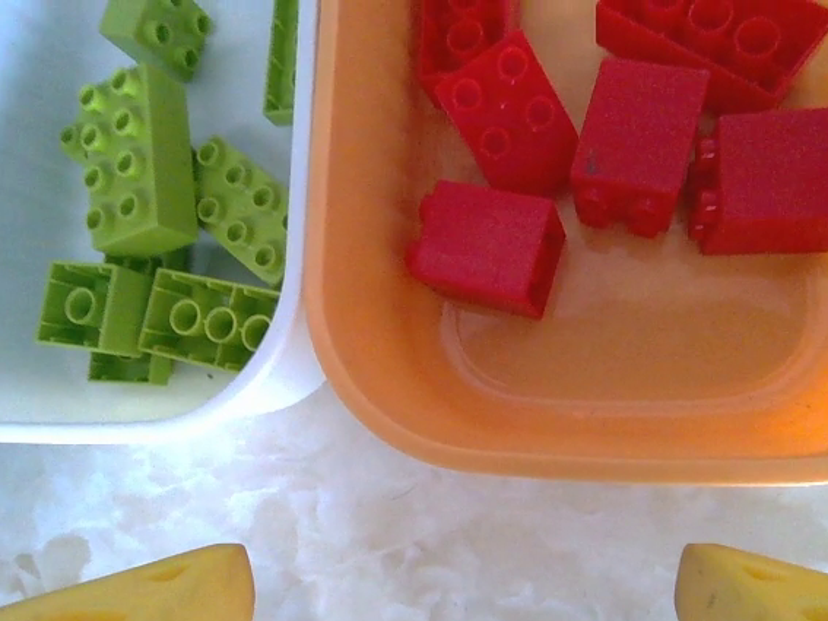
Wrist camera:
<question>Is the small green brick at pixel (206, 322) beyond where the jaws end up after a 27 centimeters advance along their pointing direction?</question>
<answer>no</answer>
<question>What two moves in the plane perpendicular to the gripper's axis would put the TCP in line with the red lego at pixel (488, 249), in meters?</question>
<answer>Go 0.008 meters to the right and 0.026 meters up.</answer>
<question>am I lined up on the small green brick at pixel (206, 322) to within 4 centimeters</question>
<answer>no</answer>
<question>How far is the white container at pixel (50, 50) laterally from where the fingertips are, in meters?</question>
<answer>Around 0.181 meters to the left.</answer>
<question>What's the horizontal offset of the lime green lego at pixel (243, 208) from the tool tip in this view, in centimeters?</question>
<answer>8.1 centimeters to the left, roughly.</answer>
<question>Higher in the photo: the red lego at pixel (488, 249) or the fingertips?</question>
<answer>The red lego at pixel (488, 249) is higher in the photo.</answer>
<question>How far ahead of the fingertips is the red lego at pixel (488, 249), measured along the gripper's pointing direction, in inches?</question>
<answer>The red lego at pixel (488, 249): 4.0 inches.</answer>
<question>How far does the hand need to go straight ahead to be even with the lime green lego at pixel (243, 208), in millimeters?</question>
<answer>Around 147 millimeters forward.</answer>
